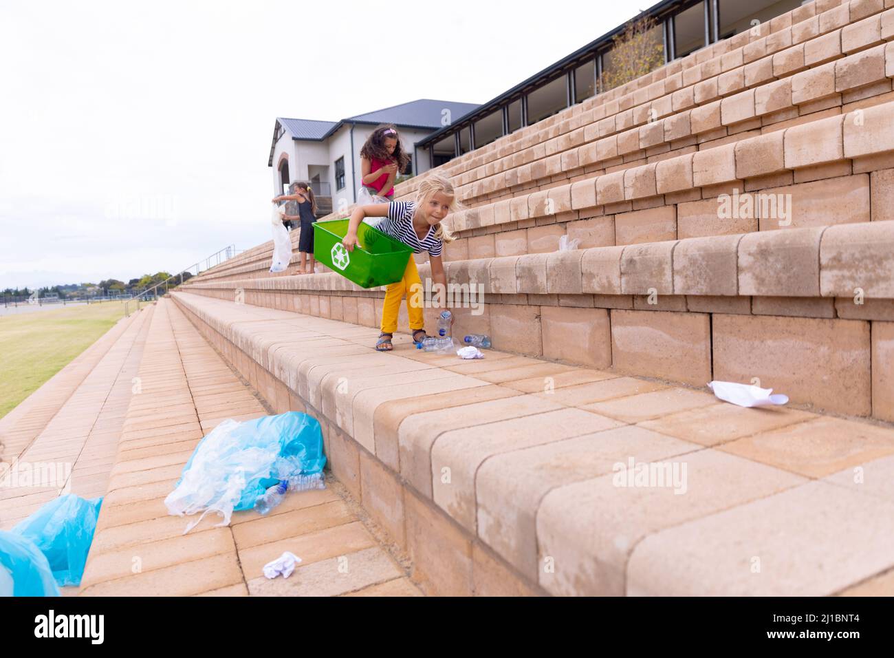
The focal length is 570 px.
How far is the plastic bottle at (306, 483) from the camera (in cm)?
281.8
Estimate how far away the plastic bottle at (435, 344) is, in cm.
370.5
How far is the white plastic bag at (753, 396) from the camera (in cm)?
201.2
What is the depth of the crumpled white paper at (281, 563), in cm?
203.7
